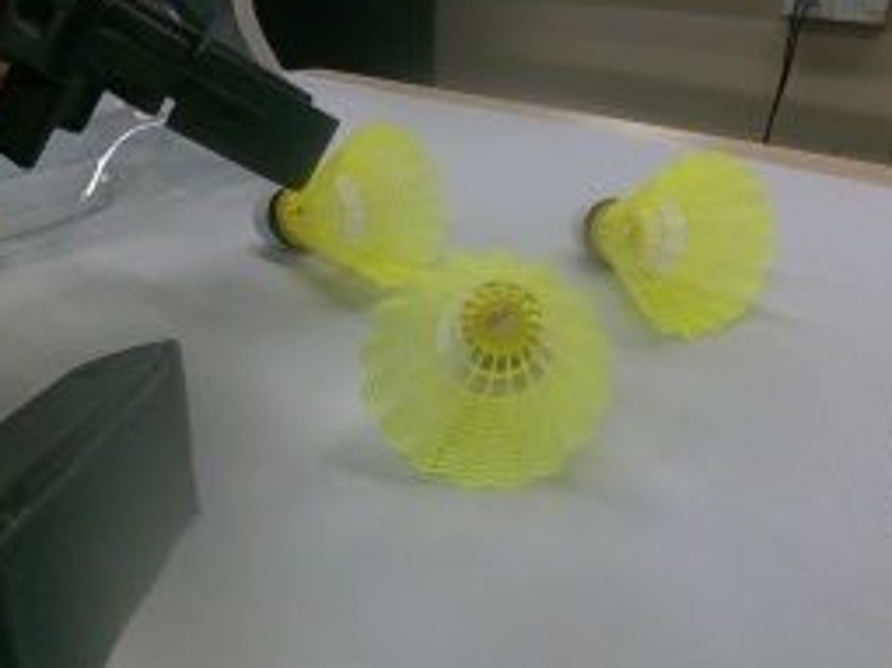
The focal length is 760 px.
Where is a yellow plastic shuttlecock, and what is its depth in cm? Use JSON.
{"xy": [487, 347], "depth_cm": 24.5}
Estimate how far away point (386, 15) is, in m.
1.314
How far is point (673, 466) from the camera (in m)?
0.213
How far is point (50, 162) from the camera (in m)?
0.450
